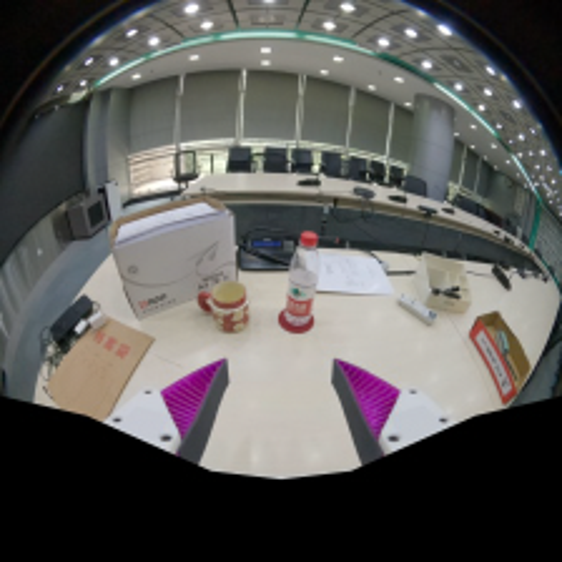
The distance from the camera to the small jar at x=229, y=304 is 17.7 in.
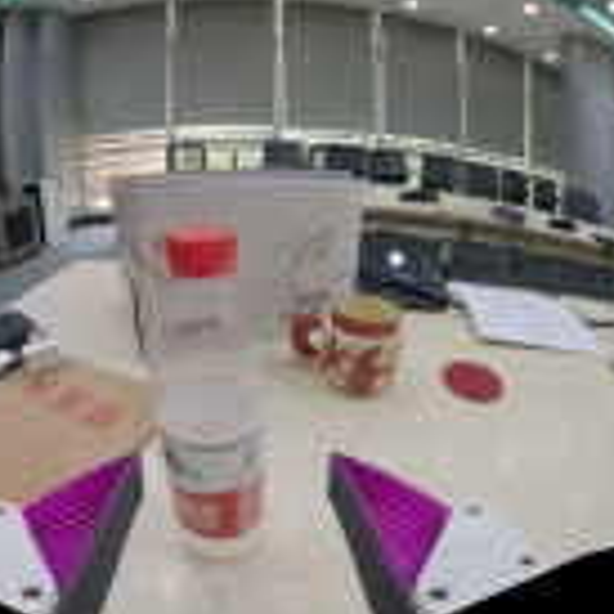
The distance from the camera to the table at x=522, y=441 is 14.6 in.
